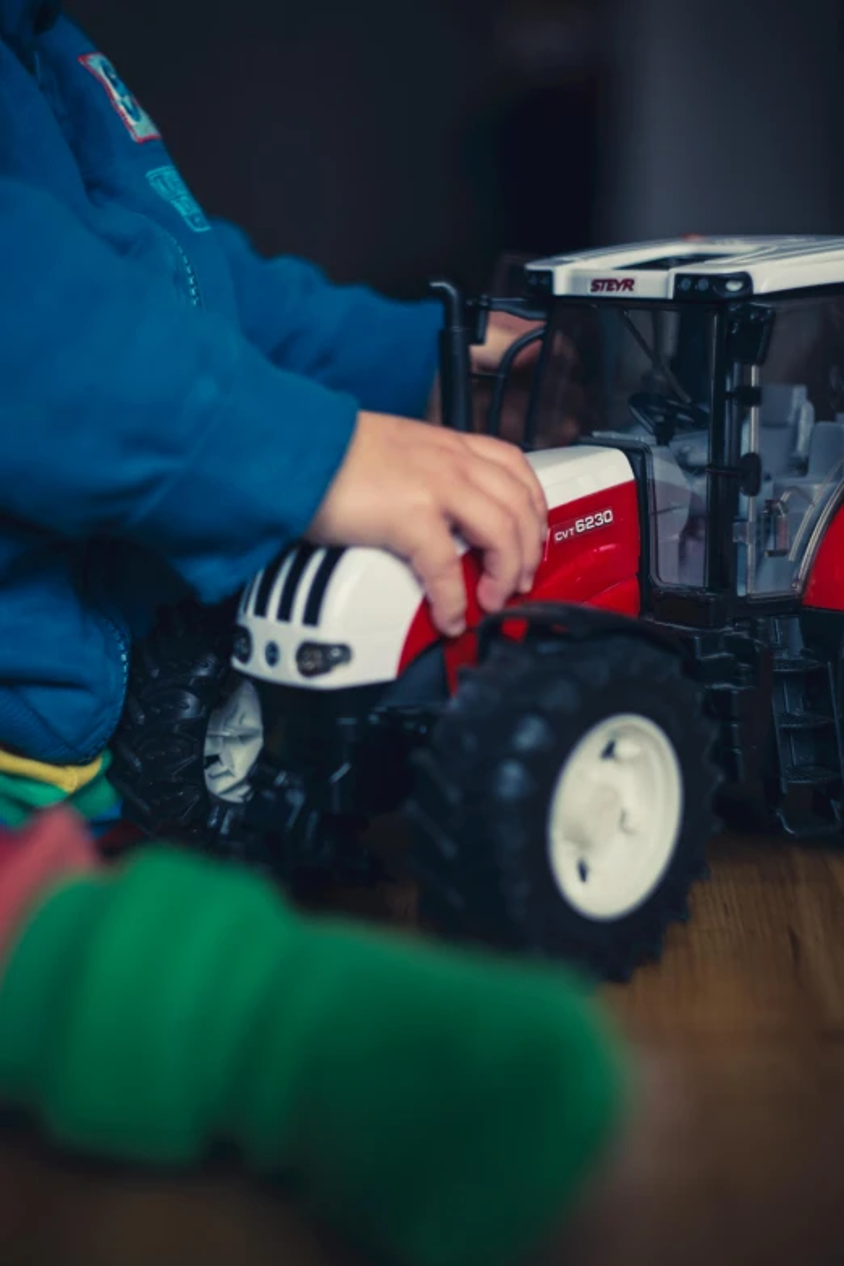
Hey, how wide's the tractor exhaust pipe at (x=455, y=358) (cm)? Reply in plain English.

From the image, the width of the tractor exhaust pipe at (x=455, y=358) is estimated at 0.9 centimeters.

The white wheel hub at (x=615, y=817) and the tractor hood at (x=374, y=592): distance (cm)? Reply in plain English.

Taking depth into account, the white wheel hub at (x=615, y=817) and the tractor hood at (x=374, y=592) are 9.0 centimeters apart.

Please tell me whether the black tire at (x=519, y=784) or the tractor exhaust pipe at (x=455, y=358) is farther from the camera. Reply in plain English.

Comparing the tractor exhaust pipe at (x=455, y=358) and the black tire at (x=519, y=784), the more distant object is the tractor exhaust pipe.

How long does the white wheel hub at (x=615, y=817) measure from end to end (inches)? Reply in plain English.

Measured along its longest side, the white wheel hub at (x=615, y=817) is about 2.2 inches.

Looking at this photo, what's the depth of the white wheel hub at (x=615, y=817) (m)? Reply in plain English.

The camera is separated from the white wheel hub at (x=615, y=817) by 0.630 meters.

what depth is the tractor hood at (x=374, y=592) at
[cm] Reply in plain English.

The tractor hood at (x=374, y=592) is at a depth of 63.6 centimeters.

